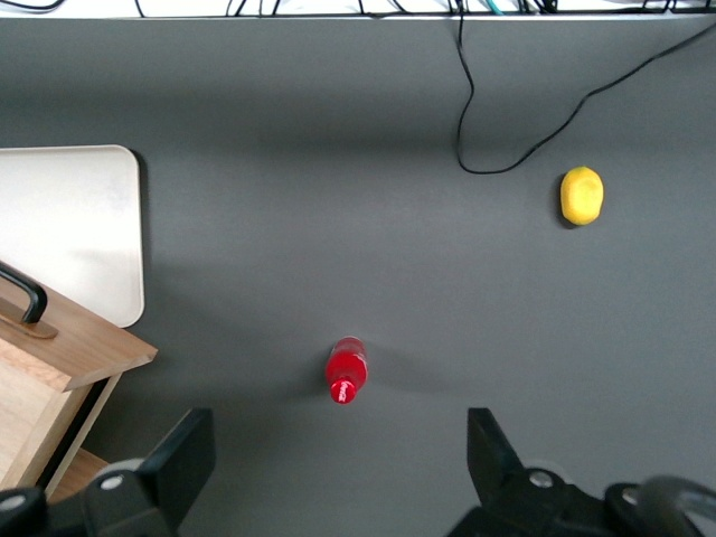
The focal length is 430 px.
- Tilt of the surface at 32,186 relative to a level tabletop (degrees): 0
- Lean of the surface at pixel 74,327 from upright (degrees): 3
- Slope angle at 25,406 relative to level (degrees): 9
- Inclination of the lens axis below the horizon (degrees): 89
